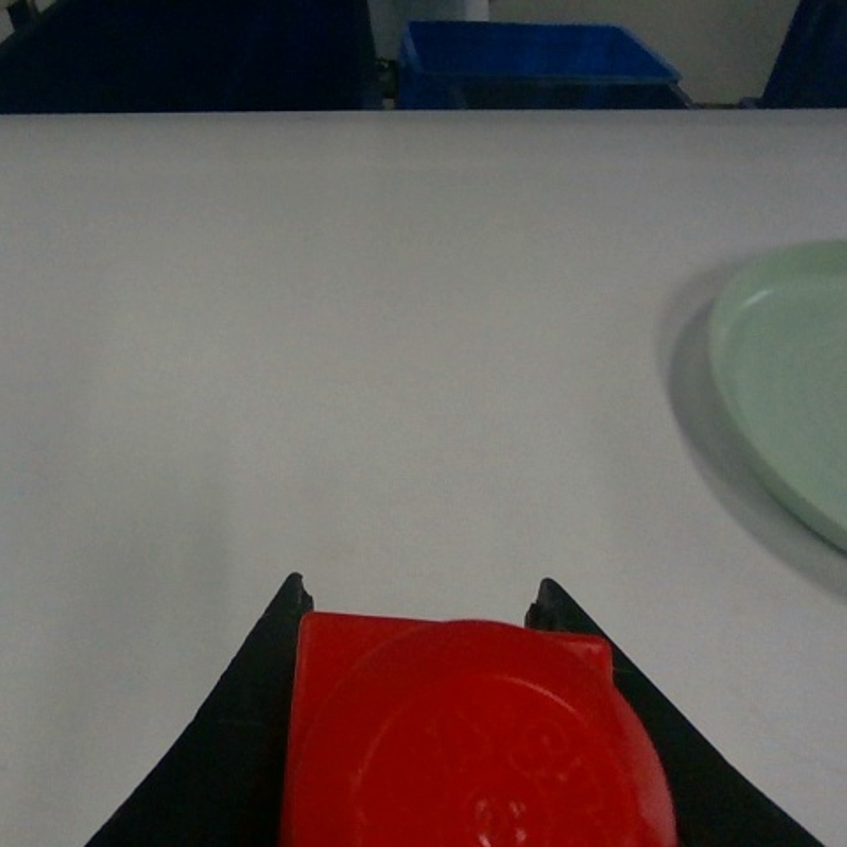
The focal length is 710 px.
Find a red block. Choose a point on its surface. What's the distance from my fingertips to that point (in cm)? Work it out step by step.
Where the fingertips would meet: at (420, 596), depth ≈ 10.1 cm
Red block: at (464, 731), depth ≈ 5.7 cm
Forward = object depth − fingertip depth = 5.7 − 10.1 = -4.4 cm
Right of the fingertips ≈ 0.0 cm
Down from the fingertips ≈ 0.1 cm
Distance = √(forward² + right² + down²) = √((-4.4)² + 0.0² + 0.1²) = 4.4 cm
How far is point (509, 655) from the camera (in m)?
0.06
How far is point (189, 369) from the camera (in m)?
0.30
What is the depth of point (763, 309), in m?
0.33
